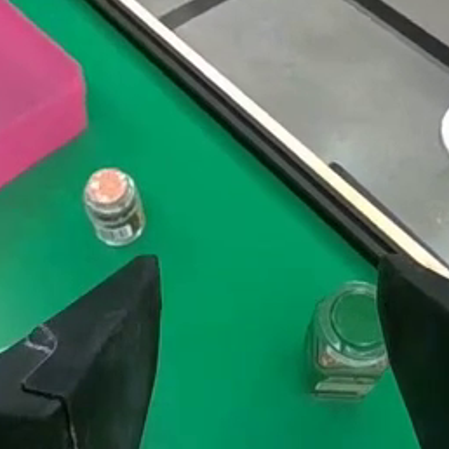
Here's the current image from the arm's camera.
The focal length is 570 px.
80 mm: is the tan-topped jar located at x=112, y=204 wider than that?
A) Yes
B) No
B)
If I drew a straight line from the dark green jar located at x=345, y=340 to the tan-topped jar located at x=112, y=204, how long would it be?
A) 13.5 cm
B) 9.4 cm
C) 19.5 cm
C)
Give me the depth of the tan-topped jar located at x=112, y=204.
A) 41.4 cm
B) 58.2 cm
A)
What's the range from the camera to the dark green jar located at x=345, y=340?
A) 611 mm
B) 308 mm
B)
